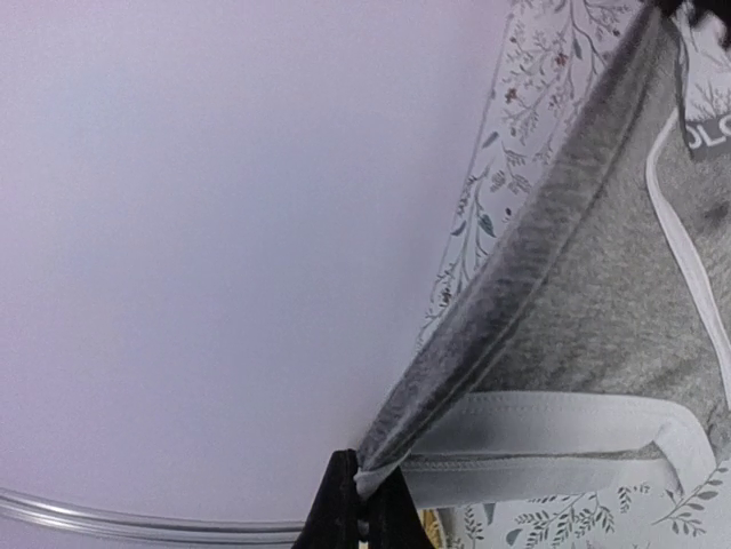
Based on this photo, what's the distance between the spot at (238, 273) and the spot at (664, 304) in inches?
=> approximately 14.0 inches
What's the range from the camera to the spot at (262, 359) in inches?
=> approximately 16.1 inches
What distance is there between the spot at (262, 359) and the spot at (363, 477) in inches?
=> approximately 13.9 inches
Report the point-to-point distance between the spot at (215, 336) and the spot at (278, 528). Use inches.
=> approximately 13.2 inches
